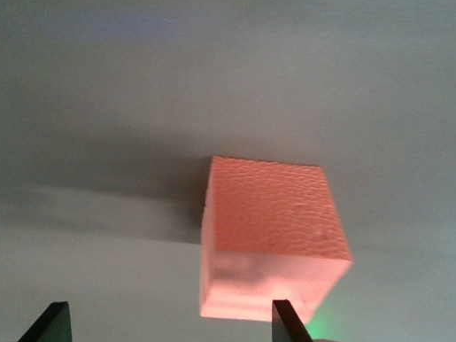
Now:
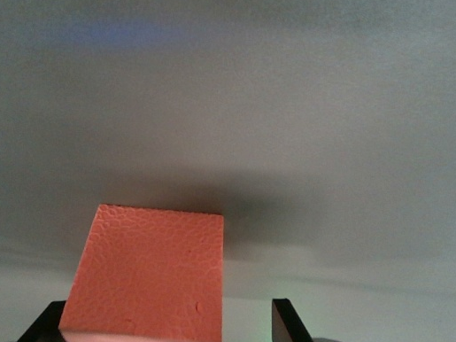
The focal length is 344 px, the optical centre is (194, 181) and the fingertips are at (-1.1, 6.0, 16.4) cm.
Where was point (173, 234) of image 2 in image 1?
[285, 180]
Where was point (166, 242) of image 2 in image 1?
[280, 186]
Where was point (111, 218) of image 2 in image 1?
[227, 167]
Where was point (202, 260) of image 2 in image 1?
[315, 200]
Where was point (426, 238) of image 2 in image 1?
out of view
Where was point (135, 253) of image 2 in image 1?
[258, 194]
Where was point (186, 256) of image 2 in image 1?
[301, 197]
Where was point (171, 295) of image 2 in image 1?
[300, 226]
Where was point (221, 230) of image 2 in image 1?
[324, 178]
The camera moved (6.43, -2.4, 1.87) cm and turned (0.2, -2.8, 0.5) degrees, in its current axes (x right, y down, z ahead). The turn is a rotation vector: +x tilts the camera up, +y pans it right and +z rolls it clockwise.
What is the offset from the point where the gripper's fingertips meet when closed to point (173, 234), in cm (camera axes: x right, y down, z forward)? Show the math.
In image 1: (285, 180)
Lens distortion: small
Without the rotation = (285, 180) rotated by (-0.2, 2.8, -0.5) degrees = (303, 180)
Disparity in x = 303 − 173 = 130 px
Pixels from centre = 303 − 194 = 109 px
Depth = (focal length × move right − pixels from centre × move ahead) ÷ disparity = (344 × 6.43 − 109 × 1.87) ÷ 130 = (2211.92 − 203.83) ÷ 130 = 2008.09 ÷ 130 = 15.4 cm
Right of the camera = (x − centre x) × depth ÷ focal length = (173 − 194) × 15.4 ÷ 344 = -0.9 cm
Down from the camera = (y − centre y) × depth ÷ focal length = (234 − 181) × 15.4 ÷ 344 = 2.4 cm
From the fingertips = (right, down, depth) − fingertips = (-0.9, 2.4, 15.4) − (-1.1, 6.0, 16.4) = (0.2, -3.6, -1.0) cm
Between the fingers? no
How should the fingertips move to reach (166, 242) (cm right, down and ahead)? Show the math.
In image 1: (280, 186)
Lens distortion: small
Without the rotation = (280, 186) rotated by (-0.2, 2.8, -0.5) degrees = (298, 186)
Disparity in x = 298 − 166 = 132 px
Pixels from centre = 298 − 194 = 104 px
Depth = (focal length × move right − pixels from centre × move ahead) ÷ disparity = (344 × 6.43 − 104 × 1.87) ÷ 132 = (2211.92 − 194.48) ÷ 132 = 2017.44 ÷ 132 = 15.3 cm
Right of the camera = (x − centre x) × depth ÷ focal length = (166 − 194) × 15.3 ÷ 344 = -1.2 cm
Down from the camera = (y − centre y) × depth ÷ focal length = (242 − 181) × 15.3 ÷ 344 = 2.7 cm
From the fingertips = (right, down, depth) − fingertips = (-1.2, 2.7, 15.3) − (-1.1, 6.0, 16.4) = (-0.1, -3.3, -1.1) cm
Between the fingers? no
